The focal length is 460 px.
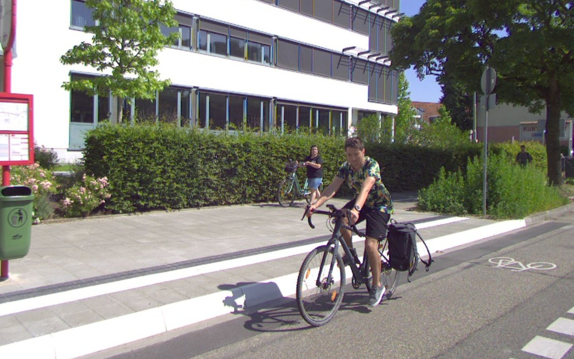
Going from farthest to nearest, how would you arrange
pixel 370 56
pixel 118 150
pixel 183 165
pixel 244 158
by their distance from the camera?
pixel 370 56
pixel 244 158
pixel 183 165
pixel 118 150

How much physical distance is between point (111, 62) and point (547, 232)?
9940mm

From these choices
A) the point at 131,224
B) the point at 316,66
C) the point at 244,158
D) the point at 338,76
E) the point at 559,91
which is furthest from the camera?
the point at 338,76

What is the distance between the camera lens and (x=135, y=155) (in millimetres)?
9206

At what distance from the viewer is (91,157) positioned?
9022 mm

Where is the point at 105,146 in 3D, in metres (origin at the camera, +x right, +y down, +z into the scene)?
(-3.67, -0.63, 8.85)

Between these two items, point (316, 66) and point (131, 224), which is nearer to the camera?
point (131, 224)

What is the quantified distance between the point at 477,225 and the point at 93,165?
7814 millimetres

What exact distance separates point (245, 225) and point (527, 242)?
16.2 ft

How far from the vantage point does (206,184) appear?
10743mm

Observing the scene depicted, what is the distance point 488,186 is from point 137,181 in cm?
789

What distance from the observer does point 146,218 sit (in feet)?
28.6

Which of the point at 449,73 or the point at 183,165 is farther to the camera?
the point at 449,73

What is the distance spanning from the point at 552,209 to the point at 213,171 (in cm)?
904

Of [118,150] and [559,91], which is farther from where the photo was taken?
[559,91]

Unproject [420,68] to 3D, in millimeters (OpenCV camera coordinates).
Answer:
(6433, -5258, 23519)

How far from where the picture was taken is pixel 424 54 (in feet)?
73.5

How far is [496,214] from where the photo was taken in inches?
439

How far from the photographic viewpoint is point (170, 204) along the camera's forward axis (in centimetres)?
1005

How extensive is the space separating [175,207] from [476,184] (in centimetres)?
752

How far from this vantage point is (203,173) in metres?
10.7

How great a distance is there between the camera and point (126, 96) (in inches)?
411

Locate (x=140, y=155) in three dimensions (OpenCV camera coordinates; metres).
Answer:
(-3.05, -0.47, 9.26)
